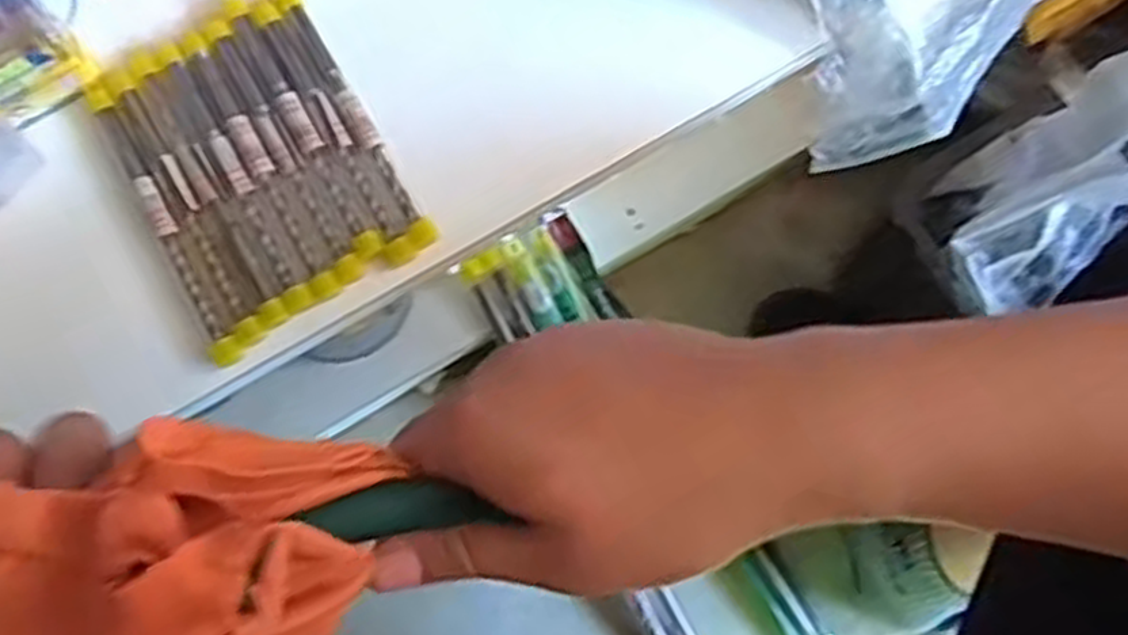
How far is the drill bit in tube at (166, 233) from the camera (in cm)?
48.6
